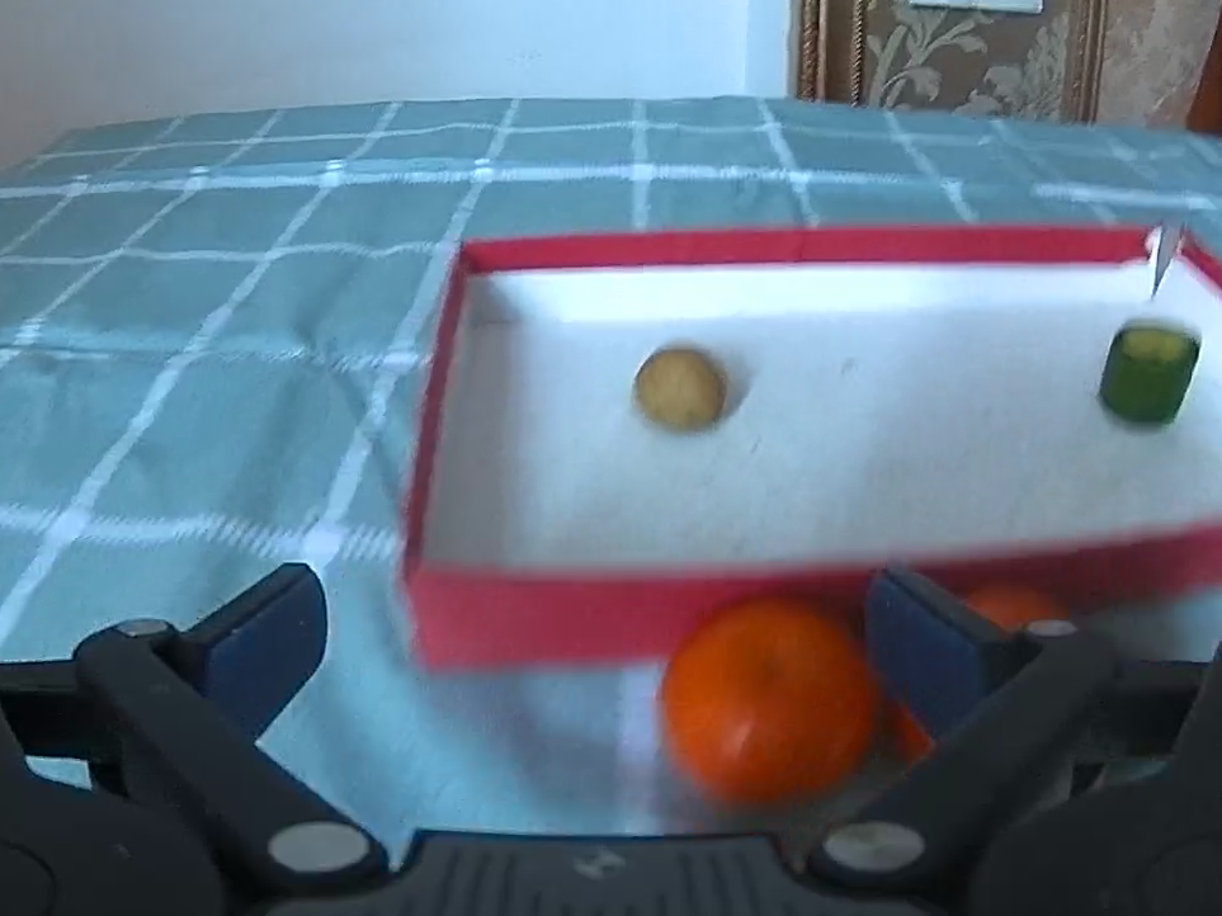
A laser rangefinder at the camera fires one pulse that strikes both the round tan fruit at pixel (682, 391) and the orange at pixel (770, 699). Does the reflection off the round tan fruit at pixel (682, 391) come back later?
yes
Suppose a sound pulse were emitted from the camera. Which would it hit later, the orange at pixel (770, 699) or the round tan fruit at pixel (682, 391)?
the round tan fruit
